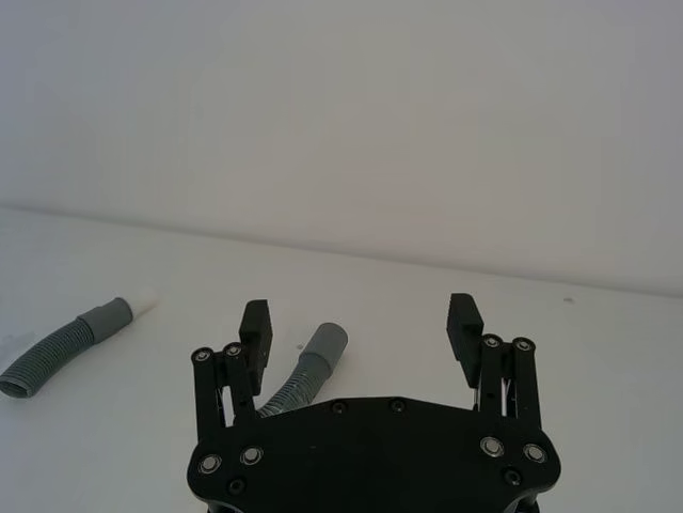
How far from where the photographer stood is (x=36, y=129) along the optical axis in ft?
1.63

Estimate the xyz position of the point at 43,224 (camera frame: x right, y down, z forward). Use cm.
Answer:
(-37.7, -3.9, 52.2)

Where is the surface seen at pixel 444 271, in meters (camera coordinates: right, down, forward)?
(0.111, 0.017, 0.463)

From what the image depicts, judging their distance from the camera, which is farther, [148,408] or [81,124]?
[81,124]

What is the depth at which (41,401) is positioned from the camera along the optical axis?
0.988 ft

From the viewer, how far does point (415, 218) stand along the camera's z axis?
1.494 ft

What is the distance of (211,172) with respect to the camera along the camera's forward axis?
0.48 m

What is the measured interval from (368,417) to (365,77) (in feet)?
1.14

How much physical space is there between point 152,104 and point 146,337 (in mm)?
255

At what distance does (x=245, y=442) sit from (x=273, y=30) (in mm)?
382

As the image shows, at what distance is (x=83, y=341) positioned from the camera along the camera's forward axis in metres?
0.33

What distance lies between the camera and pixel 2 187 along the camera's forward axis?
1.829 feet

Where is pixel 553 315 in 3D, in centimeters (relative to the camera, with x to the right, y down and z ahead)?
(20.2, 5.7, 40.3)

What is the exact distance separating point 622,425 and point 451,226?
231mm

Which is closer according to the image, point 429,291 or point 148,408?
point 148,408

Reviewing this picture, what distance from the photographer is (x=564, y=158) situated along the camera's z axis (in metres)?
0.39

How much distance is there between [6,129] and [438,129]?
512 mm

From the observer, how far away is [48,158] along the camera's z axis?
518 mm

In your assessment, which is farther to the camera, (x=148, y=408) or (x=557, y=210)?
(x=557, y=210)

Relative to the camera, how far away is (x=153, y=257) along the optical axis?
0.47 m

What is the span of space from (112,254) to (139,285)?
0.08 meters
